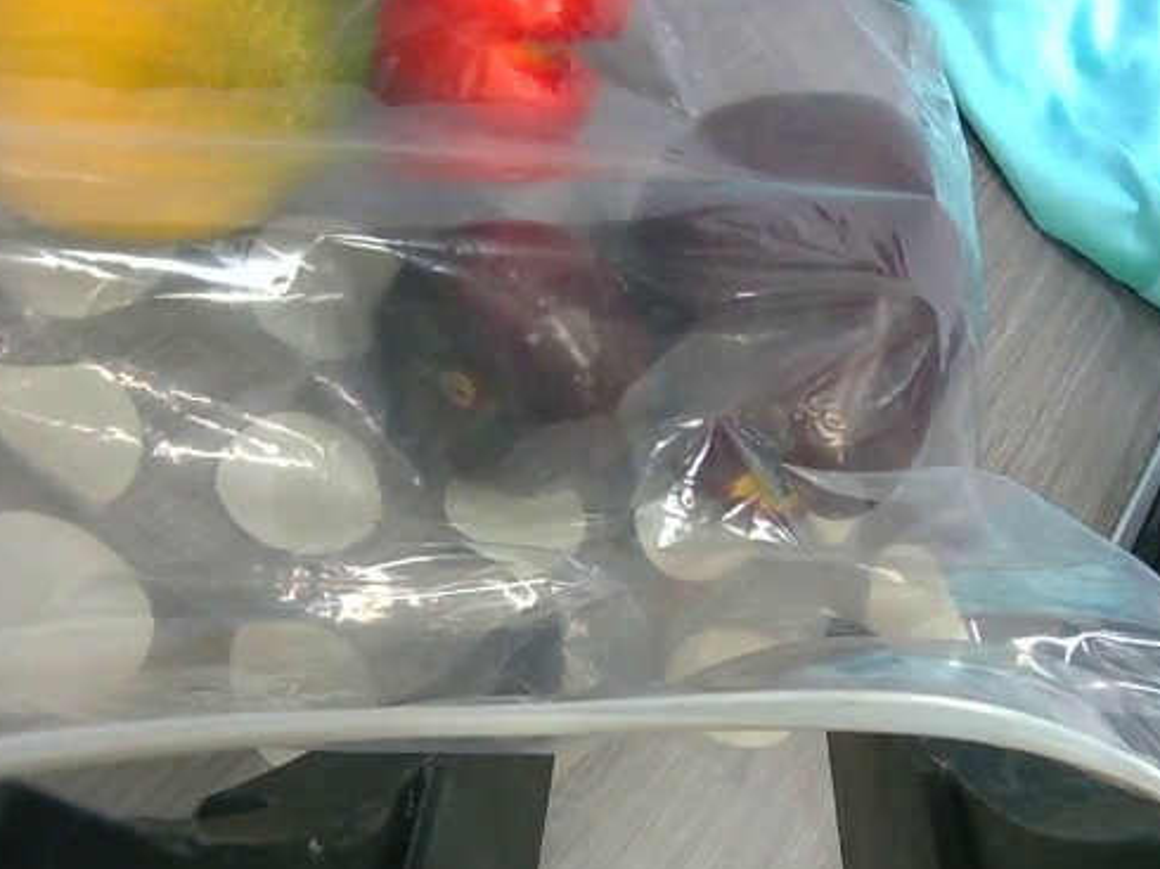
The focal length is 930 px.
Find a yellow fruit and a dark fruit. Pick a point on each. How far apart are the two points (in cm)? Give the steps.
Yellow fruit: pixel (147, 98), depth ≈ 15.8 cm
Dark fruit: pixel (510, 332), depth ≈ 17.3 cm
Gap across the image ≈ 7.1 cm
Depth gap = 17.3 - 15.8 = 1.5 cm
Straight-line distance = √(gap across the image² + depth gap²) = √(7.1² + 1.5²) = 7.3 cm
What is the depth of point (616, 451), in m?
0.178
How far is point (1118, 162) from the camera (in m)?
0.330
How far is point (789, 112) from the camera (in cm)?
19.0
